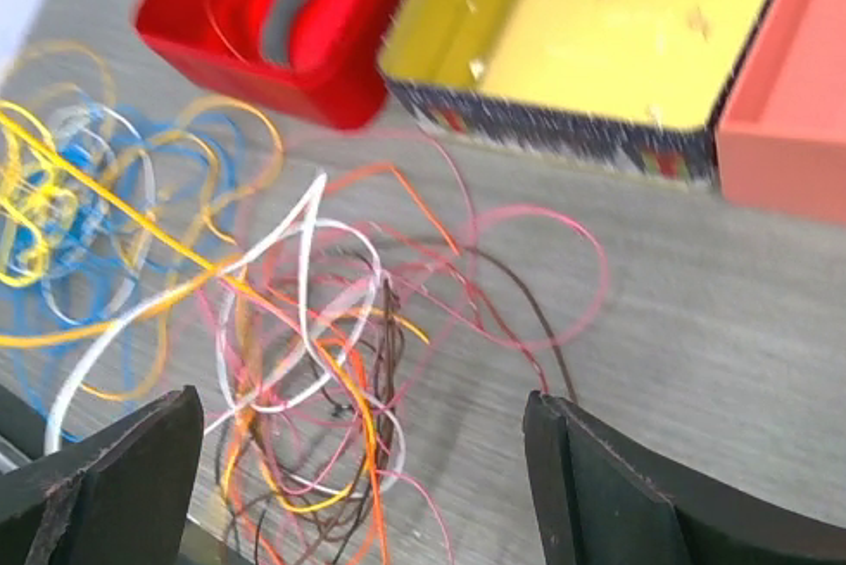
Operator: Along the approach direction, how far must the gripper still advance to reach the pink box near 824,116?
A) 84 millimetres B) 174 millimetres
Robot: B)
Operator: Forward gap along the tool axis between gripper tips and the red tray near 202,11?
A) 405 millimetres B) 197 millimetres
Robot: A)
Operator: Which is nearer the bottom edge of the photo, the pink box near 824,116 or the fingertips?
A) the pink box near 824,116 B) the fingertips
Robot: B)
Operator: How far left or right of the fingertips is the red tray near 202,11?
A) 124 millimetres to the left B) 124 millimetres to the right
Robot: A)
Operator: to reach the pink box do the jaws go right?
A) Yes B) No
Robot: A)
